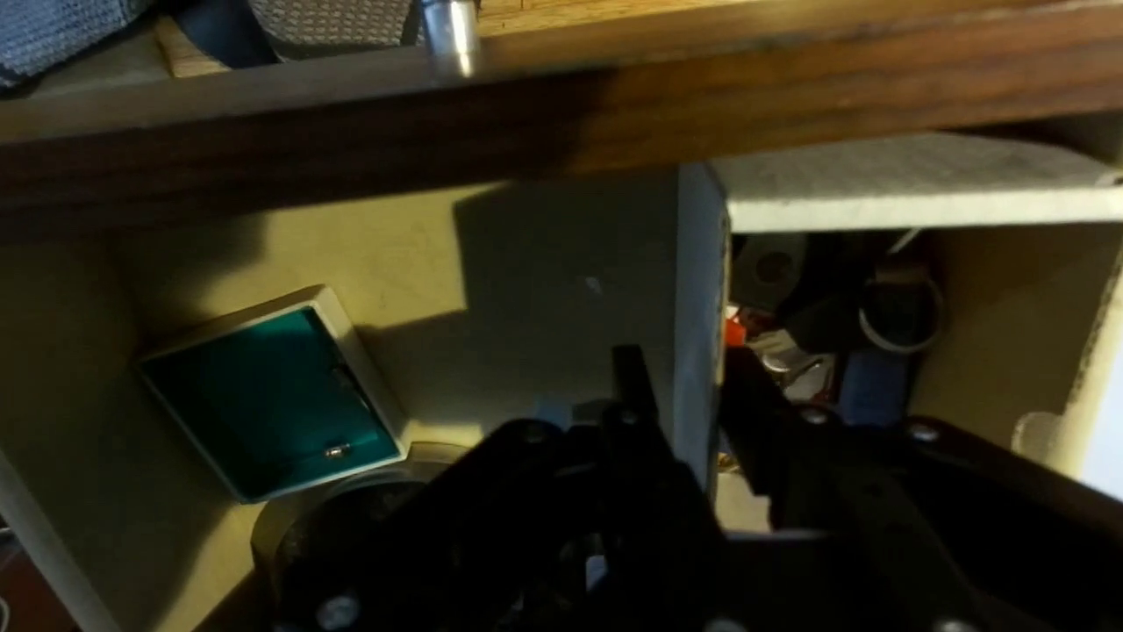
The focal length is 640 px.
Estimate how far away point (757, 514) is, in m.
0.256
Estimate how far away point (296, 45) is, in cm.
103.7
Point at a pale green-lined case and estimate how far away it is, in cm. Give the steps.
Pixel: (273, 405)
Edges: (194, 446), (370, 359)
Apparent size = √((370 - 194)² + (446 - 359)²) = 196 px
Real size ≈ 7.5 cm
Distance = focal length × real size / apparent size = 640 × 7.5 / 196 = 24.5 cm
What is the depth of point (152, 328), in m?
0.235
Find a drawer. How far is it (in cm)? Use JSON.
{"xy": [404, 264], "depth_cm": 22.5}
